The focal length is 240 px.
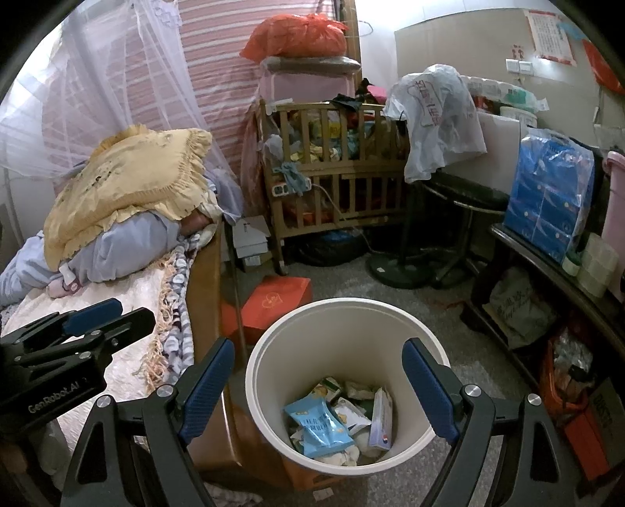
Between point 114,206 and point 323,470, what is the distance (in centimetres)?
68.5

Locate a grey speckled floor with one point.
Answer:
(461, 374)

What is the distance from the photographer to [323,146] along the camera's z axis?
3.119 feet

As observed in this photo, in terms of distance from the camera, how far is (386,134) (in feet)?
3.23

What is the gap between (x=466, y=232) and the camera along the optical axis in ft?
3.37

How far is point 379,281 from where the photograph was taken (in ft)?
3.80

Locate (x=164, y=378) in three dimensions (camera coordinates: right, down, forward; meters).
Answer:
(-0.198, 0.135, 0.253)

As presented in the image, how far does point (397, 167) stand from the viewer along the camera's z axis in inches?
42.72

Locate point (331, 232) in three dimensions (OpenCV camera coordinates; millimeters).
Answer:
(88, -225, 1216)

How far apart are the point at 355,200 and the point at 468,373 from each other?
923 millimetres

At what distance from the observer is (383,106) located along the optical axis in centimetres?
88.3

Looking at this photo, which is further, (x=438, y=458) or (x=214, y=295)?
(x=438, y=458)

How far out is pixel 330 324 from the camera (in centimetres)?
39.2

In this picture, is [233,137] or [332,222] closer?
[332,222]

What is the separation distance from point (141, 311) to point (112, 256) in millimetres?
474

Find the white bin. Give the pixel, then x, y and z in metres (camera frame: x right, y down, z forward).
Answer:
[343,323], at (0.049, 0.079, 0.396)

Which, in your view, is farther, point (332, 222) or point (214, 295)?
point (332, 222)

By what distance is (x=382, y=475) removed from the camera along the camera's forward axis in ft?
1.52

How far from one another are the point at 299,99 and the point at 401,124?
0.54 m
